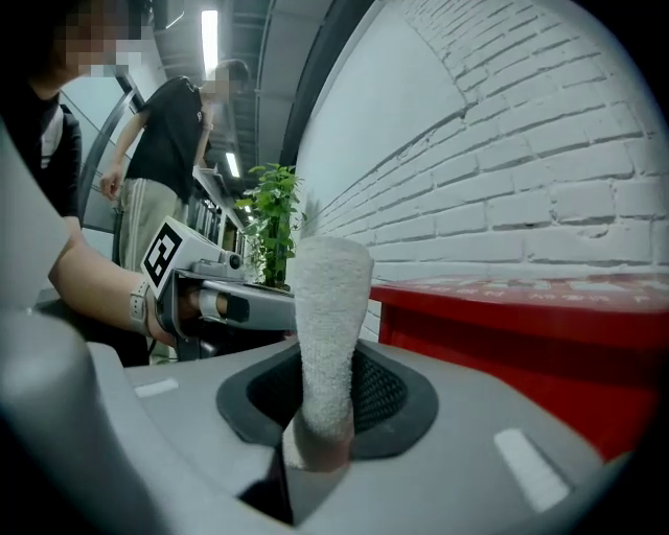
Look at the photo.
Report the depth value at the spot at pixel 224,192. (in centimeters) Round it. 430
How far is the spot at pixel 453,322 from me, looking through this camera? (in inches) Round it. 4
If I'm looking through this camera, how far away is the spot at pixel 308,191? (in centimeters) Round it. 163
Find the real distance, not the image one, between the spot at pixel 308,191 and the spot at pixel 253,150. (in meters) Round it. 2.78
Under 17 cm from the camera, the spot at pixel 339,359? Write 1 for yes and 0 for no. 1
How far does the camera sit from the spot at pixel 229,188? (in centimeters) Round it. 440
